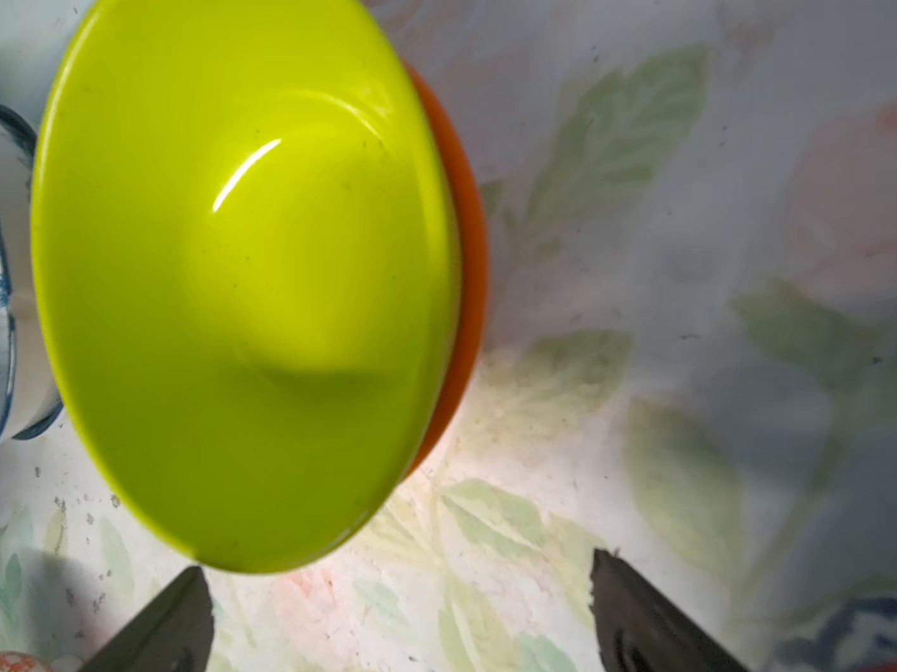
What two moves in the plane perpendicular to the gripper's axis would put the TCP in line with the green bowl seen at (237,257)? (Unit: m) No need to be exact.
Left: 0.05 metres and up: 0.05 metres
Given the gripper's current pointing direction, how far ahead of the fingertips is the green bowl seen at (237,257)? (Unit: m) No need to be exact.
Approximately 0.06 metres
